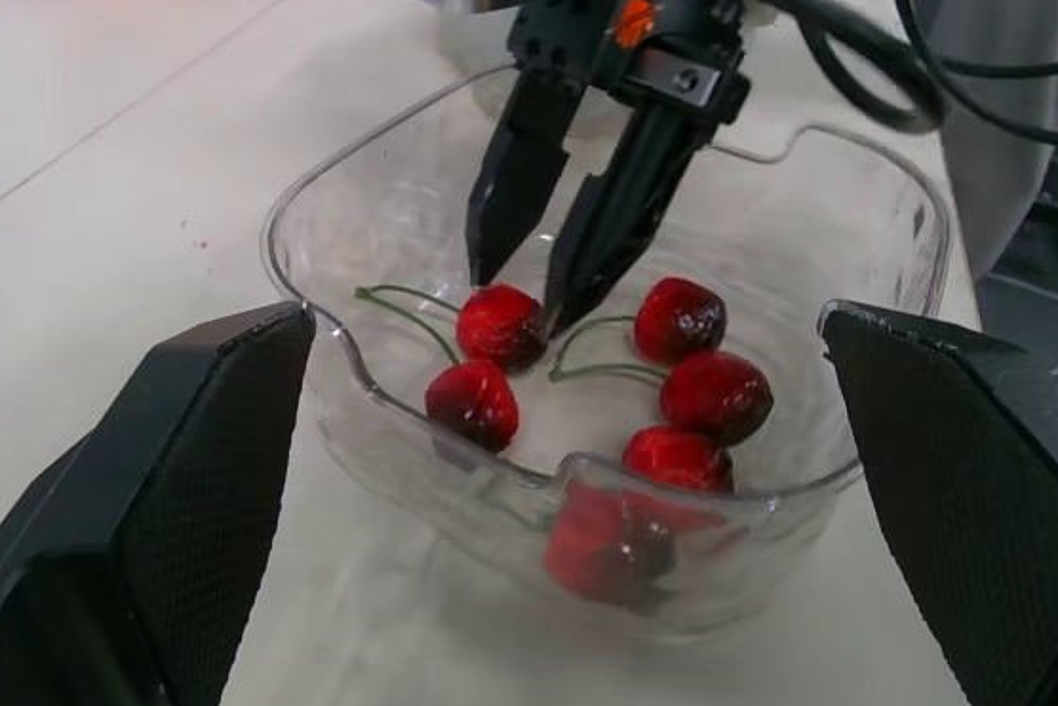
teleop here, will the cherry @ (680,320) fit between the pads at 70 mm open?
yes
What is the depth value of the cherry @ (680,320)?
roughly 0.25 m
